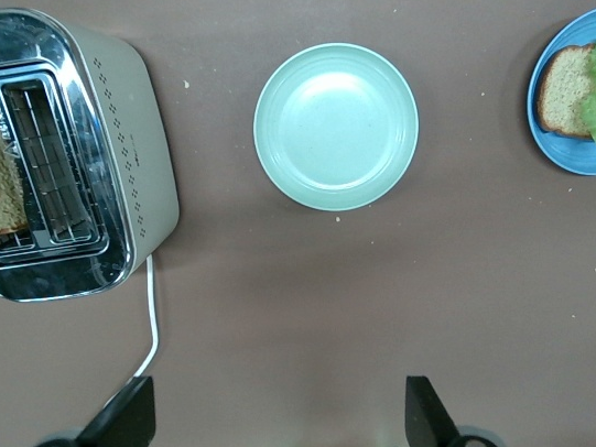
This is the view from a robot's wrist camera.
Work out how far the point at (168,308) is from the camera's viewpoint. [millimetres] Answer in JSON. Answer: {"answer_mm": 605}
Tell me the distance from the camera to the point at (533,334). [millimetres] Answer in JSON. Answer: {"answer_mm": 616}
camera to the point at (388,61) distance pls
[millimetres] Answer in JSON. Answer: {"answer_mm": 513}
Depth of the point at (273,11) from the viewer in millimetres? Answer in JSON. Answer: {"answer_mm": 499}
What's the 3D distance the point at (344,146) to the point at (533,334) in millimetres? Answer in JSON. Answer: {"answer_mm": 396}
